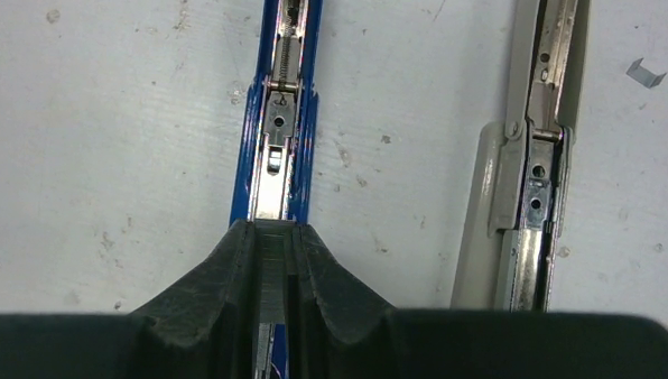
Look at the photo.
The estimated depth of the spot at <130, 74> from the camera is 21.5 cm.
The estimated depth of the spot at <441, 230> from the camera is 22.6 cm.
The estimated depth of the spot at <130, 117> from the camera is 21.5 cm.
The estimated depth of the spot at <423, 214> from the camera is 22.6 cm.
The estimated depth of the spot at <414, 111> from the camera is 22.8 cm.
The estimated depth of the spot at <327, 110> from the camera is 22.4 cm.
